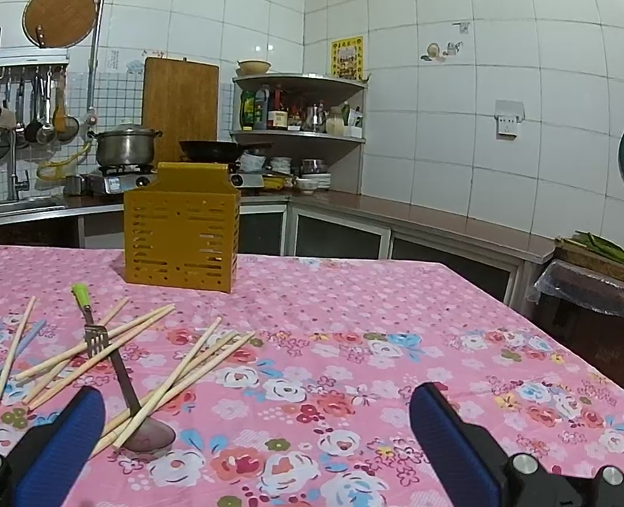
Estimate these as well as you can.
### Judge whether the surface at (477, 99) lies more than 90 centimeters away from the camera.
Yes

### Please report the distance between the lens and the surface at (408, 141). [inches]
72.1 inches from the camera.

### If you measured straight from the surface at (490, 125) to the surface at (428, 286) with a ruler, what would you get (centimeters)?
The distance is about 127.9 centimeters.

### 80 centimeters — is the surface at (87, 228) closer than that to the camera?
No

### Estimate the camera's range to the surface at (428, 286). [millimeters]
603 millimeters, roughly.

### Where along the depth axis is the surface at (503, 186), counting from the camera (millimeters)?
The surface at (503, 186) sits about 1509 millimeters away.

